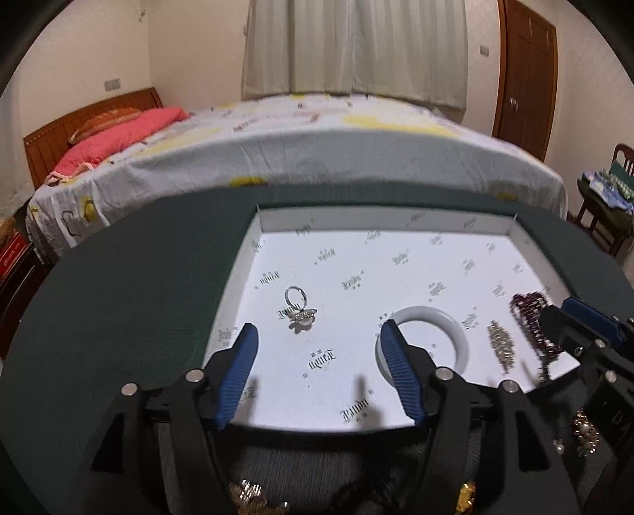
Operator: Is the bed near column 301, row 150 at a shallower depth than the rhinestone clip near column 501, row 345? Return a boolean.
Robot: false
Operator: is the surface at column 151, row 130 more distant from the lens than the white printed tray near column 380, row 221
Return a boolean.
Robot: true
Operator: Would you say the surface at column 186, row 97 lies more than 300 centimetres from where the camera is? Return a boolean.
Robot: false
